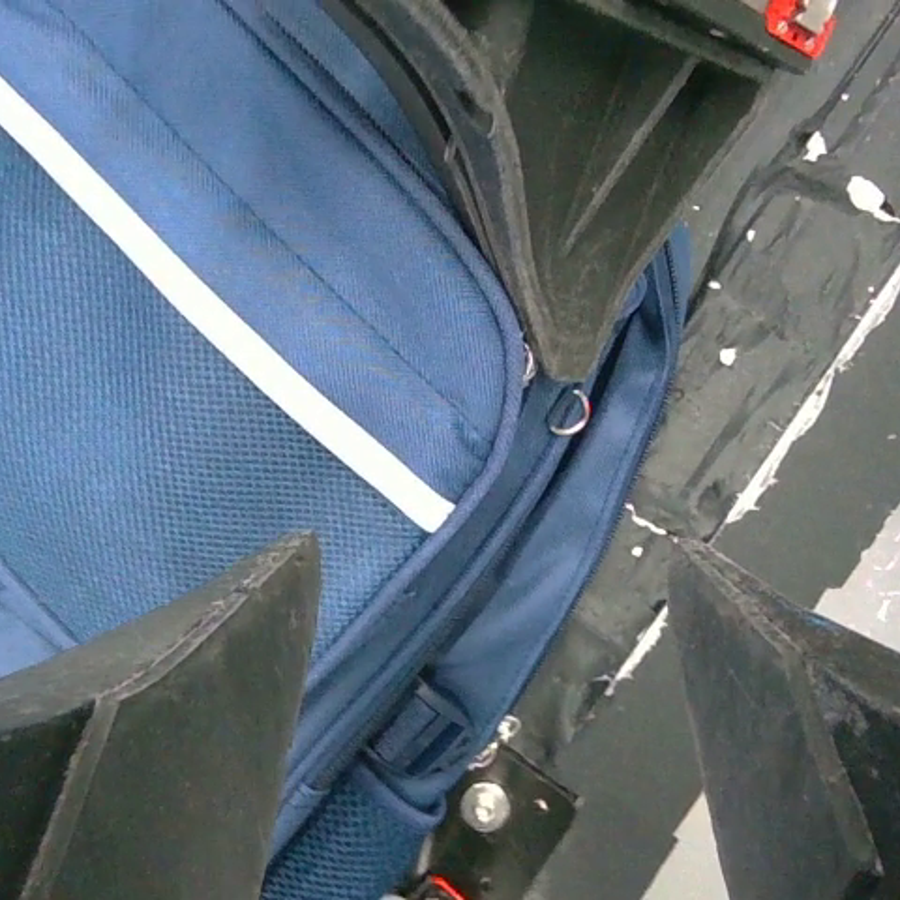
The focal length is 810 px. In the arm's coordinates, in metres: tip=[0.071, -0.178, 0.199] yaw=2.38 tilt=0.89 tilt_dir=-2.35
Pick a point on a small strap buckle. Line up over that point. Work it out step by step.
Small strap buckle: pixel (420, 728)
Going straight down, the gripper lands at: (488, 527)
Gap right in the image ≈ -0.022 m
Gap up in the image ≈ -0.073 m
Image right, in the arm's axes = (cos(yaw), sin(yaw)) = (cos(2.38), sin(2.38)) = (-0.724, 0.690)
Image up, in the arm's axes = (-sin(yaw), cos(yaw)) = (-0.690, -0.724)
Move = gap right · image right + gap up · image up = -0.022 · (-0.724, 0.690) + (-0.073) · (-0.690, -0.724) = (0.066, 0.038) m
New position = tip + move = (0.071, -0.178) + (0.066, 0.038) = (0.137, -0.140) m
Length of the move = √(0.066² + 0.038²) = 0.076 m
Lined up to begin with (within 0.02 m)? 0.076 ≥ 0.02, so no
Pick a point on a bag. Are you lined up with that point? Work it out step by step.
Bag: pixel (98, 317)
Going straight down, the gripper lands at: (488, 527)
Gap right in the image ≈ -0.104 m
Gap up in the image ≈ 0.056 m
Image right, in the arm's axes = (cos(yaw), sin(yaw)) = (cos(2.38), sin(2.38)) = (-0.724, 0.690)
Image up, in the arm's axes = (-sin(yaw), cos(yaw)) = (-0.690, -0.724)
Move = gap right · image right + gap up · image up = -0.104 · (-0.724, 0.690) + 0.056 · (-0.690, -0.724) = (0.037, -0.112) m
New position = tip + move = (0.071, -0.178) + (0.037, -0.112) = (0.108, -0.290) m
Length of the move = √(0.037² + (-0.112)²) = 0.118 m
Lined up (within 0.02 m)? 0.118 ≥ 0.02, so no
